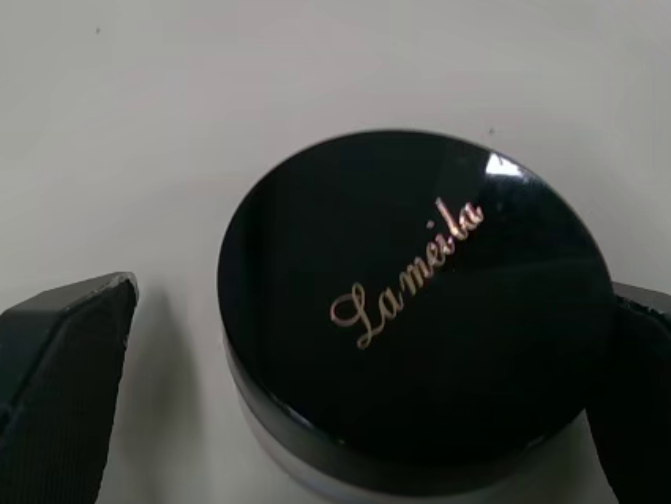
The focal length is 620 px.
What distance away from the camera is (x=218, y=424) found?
9.7 centimetres

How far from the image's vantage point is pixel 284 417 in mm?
73

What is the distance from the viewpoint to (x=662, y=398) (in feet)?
0.245

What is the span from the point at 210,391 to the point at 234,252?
3.0 cm

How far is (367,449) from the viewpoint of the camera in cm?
7.0

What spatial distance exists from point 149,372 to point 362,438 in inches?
1.79

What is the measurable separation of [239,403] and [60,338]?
37 millimetres

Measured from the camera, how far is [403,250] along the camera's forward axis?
3.23 inches

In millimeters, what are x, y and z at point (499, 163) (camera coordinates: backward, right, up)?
(-91, 23, 13)

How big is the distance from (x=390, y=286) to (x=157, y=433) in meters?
0.045

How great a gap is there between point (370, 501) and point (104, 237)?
6.7cm

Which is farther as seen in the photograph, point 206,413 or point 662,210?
point 662,210

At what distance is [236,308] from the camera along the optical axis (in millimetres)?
77

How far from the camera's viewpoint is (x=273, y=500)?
0.092m

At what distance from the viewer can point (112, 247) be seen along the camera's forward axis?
0.371 feet

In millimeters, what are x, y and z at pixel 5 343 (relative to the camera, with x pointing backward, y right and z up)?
(-65, -36, -10)

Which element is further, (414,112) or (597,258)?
(414,112)

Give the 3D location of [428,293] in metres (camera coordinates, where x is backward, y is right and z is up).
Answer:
(-0.079, 0.011, -0.005)

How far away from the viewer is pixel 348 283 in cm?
7.9

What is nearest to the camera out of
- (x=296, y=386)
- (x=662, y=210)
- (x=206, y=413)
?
(x=296, y=386)

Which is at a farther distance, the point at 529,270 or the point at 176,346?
the point at 176,346

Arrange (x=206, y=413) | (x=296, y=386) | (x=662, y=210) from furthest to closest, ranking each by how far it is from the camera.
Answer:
(x=662, y=210) > (x=206, y=413) > (x=296, y=386)

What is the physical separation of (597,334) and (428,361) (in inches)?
0.83
